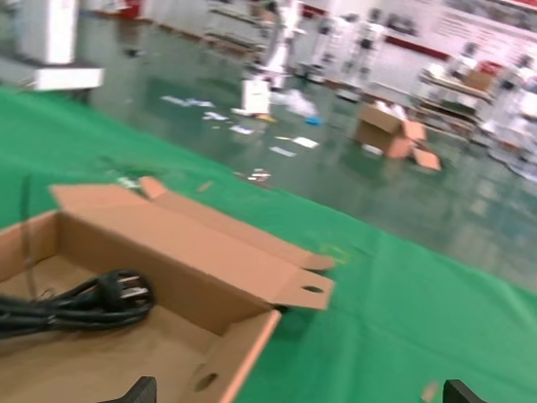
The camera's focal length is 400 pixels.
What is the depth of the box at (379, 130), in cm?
402.8
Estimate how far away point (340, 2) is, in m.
5.30
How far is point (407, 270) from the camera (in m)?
0.59
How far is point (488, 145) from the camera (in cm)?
505.9
